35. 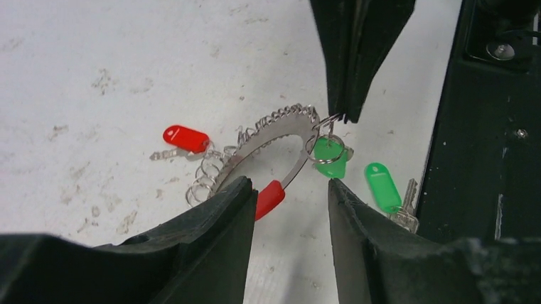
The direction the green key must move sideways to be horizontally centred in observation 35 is left.
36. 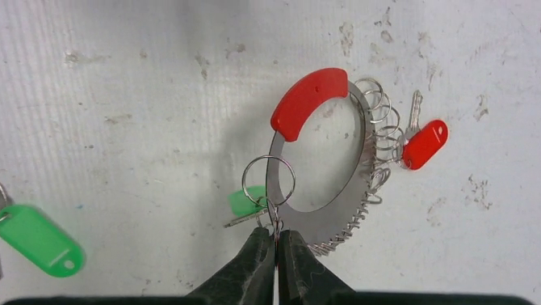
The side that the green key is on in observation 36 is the left.
